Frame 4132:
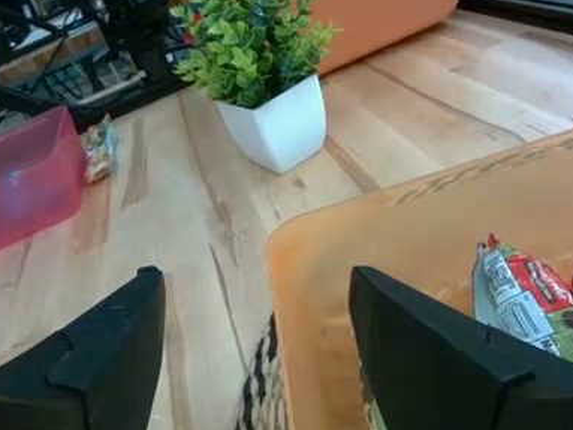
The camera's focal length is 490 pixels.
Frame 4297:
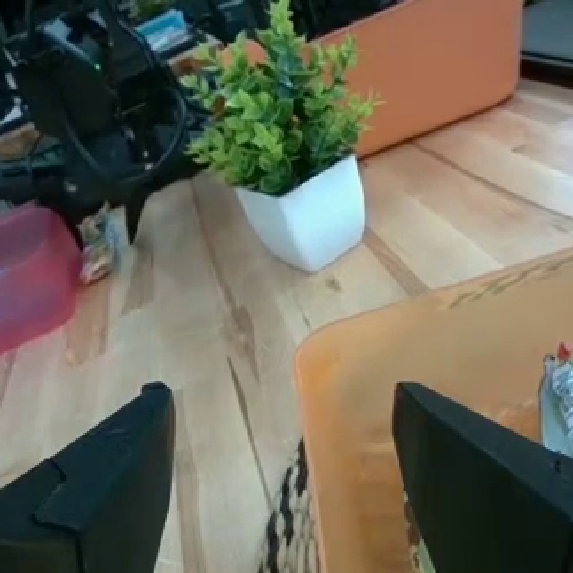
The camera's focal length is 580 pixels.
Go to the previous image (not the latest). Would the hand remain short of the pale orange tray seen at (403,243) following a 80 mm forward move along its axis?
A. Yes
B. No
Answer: A.
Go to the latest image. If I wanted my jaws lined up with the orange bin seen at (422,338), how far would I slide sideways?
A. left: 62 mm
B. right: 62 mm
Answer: B.
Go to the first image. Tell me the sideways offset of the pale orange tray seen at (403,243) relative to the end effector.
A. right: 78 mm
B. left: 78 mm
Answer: A.
